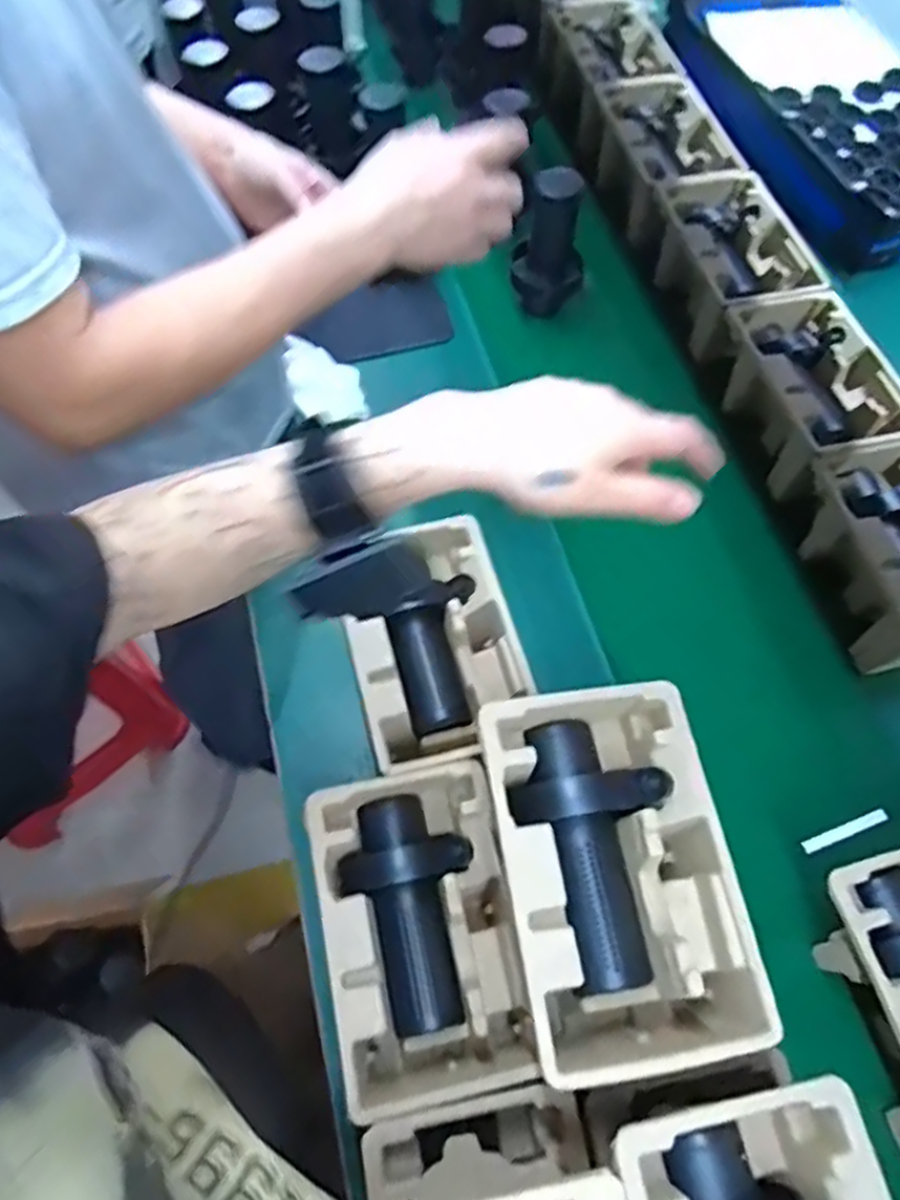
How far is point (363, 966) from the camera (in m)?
0.52
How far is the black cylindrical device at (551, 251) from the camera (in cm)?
92.4
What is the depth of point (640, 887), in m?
0.44
